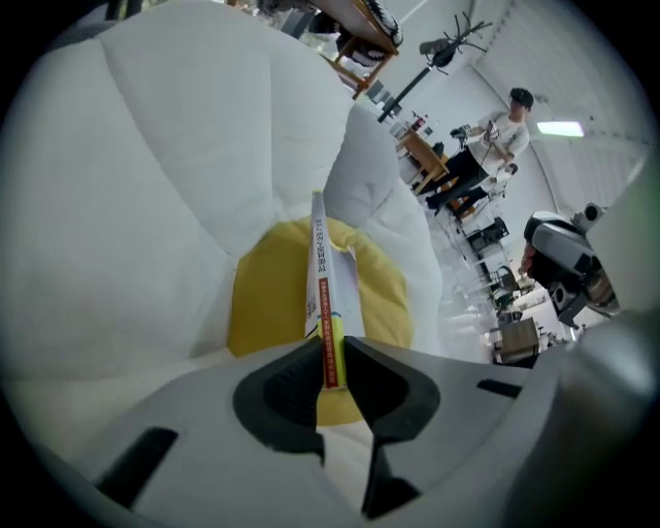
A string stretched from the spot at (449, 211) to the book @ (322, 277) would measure 266.9 cm.
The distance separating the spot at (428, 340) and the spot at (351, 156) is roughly 47.6 cm.
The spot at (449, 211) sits 194.0 cm from the camera.
